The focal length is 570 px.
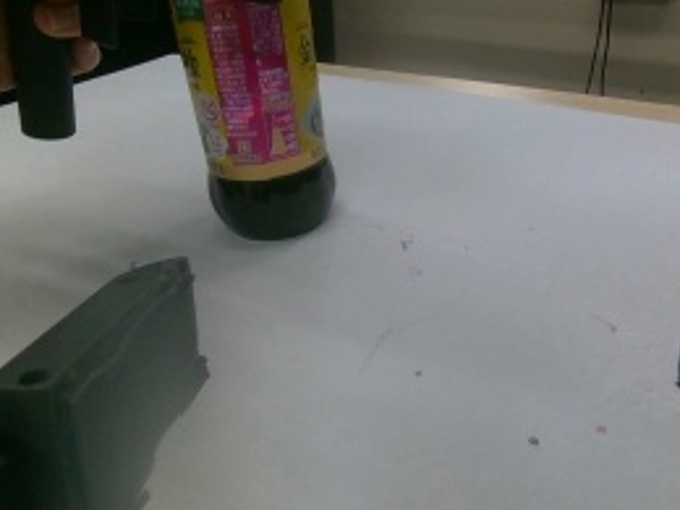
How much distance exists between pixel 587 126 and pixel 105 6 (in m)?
0.299

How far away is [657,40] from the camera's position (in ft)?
4.149

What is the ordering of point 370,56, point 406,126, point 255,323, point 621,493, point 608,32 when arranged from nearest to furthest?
1. point 621,493
2. point 255,323
3. point 406,126
4. point 608,32
5. point 370,56

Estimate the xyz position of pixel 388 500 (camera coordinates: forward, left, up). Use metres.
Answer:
(0.162, -0.014, -0.070)

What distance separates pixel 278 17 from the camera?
0.239m

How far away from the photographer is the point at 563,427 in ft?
0.571

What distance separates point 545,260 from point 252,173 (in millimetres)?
140

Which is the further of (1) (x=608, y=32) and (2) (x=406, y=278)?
(1) (x=608, y=32)

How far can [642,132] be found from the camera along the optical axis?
1.177ft

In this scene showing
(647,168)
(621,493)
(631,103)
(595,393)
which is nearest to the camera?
(621,493)

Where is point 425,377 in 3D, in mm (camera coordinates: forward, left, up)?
(200, -30, -43)

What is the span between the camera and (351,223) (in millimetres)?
298

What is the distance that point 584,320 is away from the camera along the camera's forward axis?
8.42 inches

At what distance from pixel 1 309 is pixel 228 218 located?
0.108 metres

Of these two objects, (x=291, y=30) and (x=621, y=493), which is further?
(x=291, y=30)

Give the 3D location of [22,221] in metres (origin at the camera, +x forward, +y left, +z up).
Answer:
(0.346, 0.183, 0.020)

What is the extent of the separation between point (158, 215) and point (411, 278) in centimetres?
15.9

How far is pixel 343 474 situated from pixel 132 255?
0.582 feet

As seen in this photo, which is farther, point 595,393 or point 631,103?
point 631,103

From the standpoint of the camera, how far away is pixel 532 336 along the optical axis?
210mm

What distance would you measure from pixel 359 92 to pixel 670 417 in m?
0.378

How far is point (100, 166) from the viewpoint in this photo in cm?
40.5

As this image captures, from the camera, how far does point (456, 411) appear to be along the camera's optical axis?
0.185 meters
